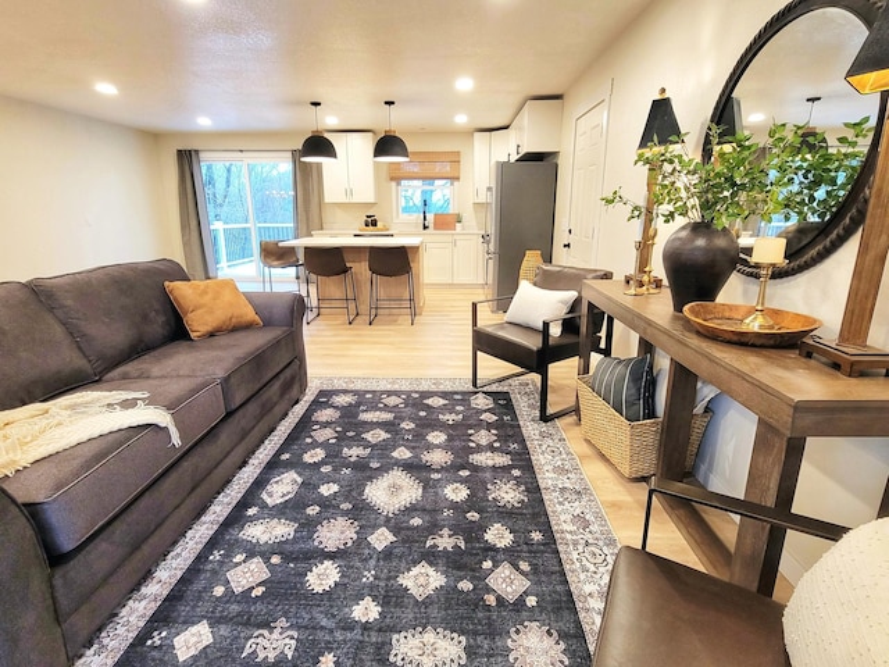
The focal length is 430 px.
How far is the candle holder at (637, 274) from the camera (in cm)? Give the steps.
Edge pixels: (635, 240), (635, 295)
Real span ≈ 26.9 cm
Span in the image = 295 - 240 = 55 px
Distance from the camera = focal length × real span / span in the image = 430 × 26.9 / 55 = 210.3 cm
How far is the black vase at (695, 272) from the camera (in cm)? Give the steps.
Edge pixels: (682, 225), (682, 311)
Real span ≈ 30.9 cm
Span in the image = 311 - 225 = 86 px
Distance from the camera = focal length × real span / span in the image = 430 × 30.9 / 86 = 154.5 cm
